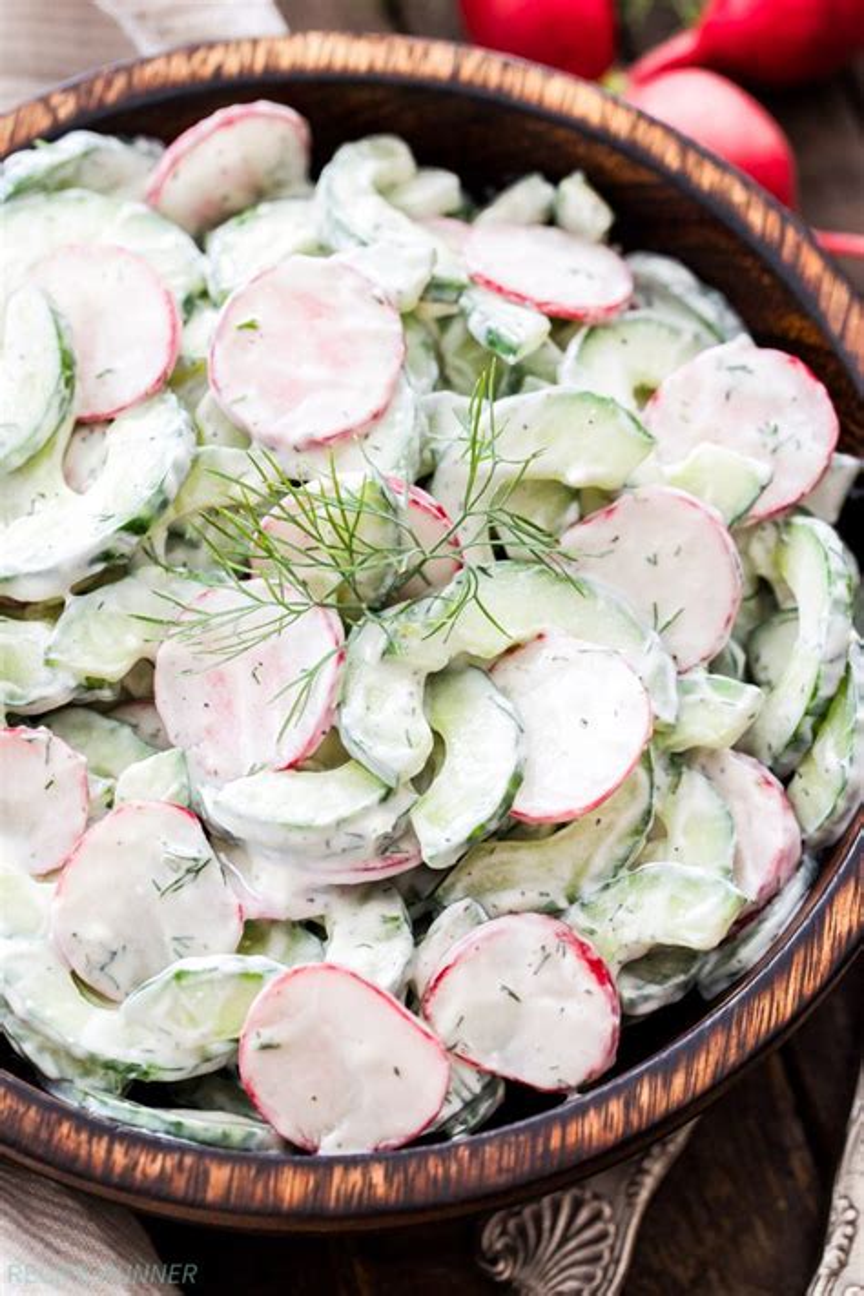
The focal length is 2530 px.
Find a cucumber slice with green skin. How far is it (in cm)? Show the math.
Position in the image: (478, 635)
Opposite edges: (343, 697), (620, 606)
Span in the image = sqrt((620 - 343)^2 + (697 - 606)^2) = 292 px
True span: about 4.3 cm
Distance = focal length * true span / span in the image = 2530 * 4.3 / 292 = 37.3 cm
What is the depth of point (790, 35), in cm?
52.4
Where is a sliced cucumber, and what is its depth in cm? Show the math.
Position in the image: (812, 644)
Opposite edges: (784, 773), (826, 524)
Span in the image = sqrt((826 - 784)^2 + (773 - 524)^2) = 253 px
True span: about 3.9 cm
Distance = focal length * true span / span in the image = 2530 * 3.9 / 253 = 39.0 cm
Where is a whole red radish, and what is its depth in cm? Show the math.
Position in the image: (722, 124)
Opposite edges: (653, 77), (795, 174)
Span in the image = sqrt((795 - 653)^2 + (174 - 77)^2) = 172 px
True span: about 3.4 cm
Distance = focal length * true span / span in the image = 2530 * 3.4 / 172 = 50.0 cm
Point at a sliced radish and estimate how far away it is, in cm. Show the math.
Position in the image: (339, 1063)
Opposite edges: (250, 1012), (436, 1114)
Span in the image = sqrt((436 - 250)^2 + (1114 - 1012)^2) = 212 px
True span: about 3.0 cm
Distance = focal length * true span / span in the image = 2530 * 3.0 / 212 = 35.8 cm
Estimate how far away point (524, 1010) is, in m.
0.366
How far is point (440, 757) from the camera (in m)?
0.373
